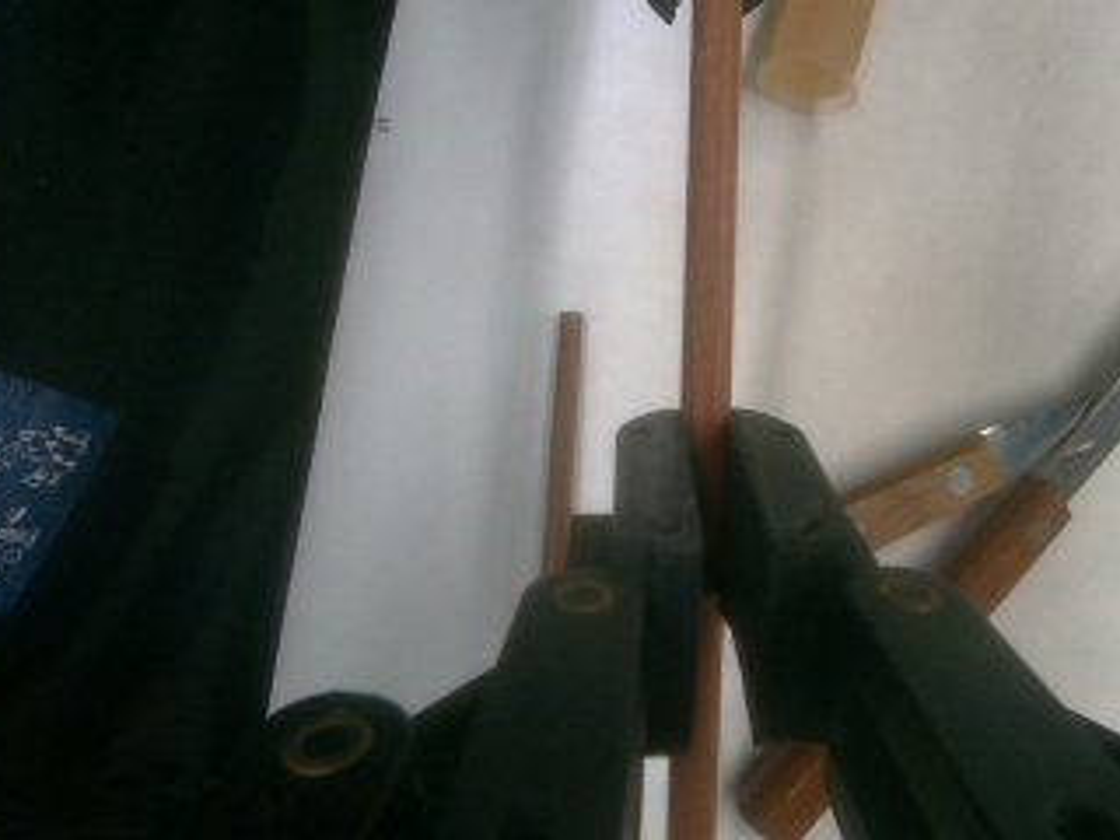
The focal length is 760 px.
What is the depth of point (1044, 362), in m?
0.18
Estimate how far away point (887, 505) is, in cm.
15.9
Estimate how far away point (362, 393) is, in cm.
15.2
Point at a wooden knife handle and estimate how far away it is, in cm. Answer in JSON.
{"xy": [950, 481], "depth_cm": 16.1}
